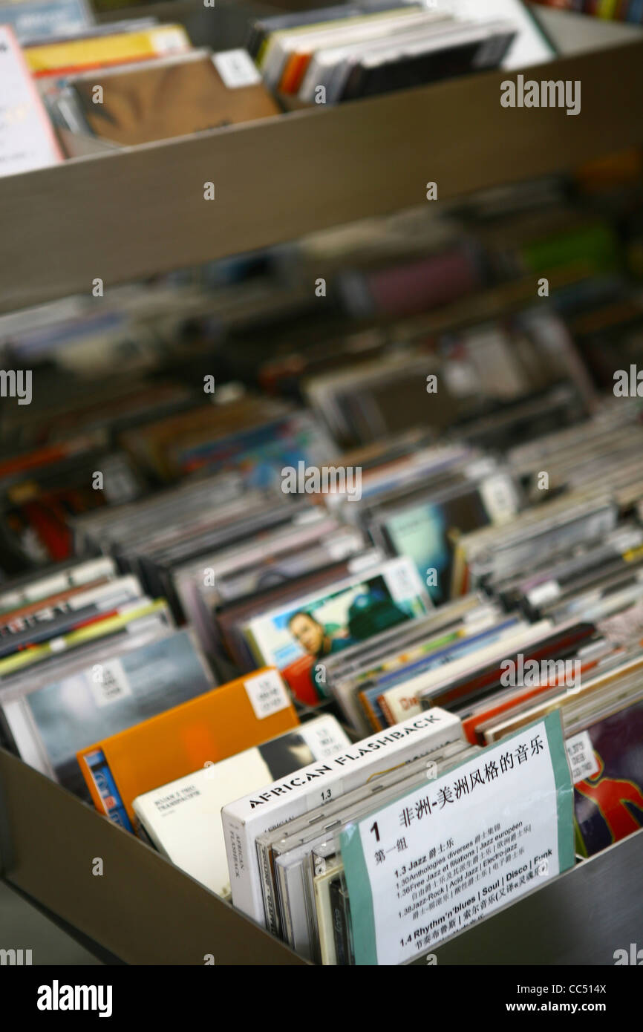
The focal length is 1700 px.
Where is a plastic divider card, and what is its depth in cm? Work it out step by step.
Location: (459, 846)
Endpoints: (352, 931), (566, 759)
Apparent size = sqrt((566 - 352)^2 + (931 - 759)^2) = 275 px
Physical size: about 13.8 cm
Depth = focal length * physical size / apparent size = 1700 * 13.8 / 275 = 85.3 cm
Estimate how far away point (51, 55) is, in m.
1.11
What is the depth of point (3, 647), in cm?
103.9
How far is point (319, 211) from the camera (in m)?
1.01
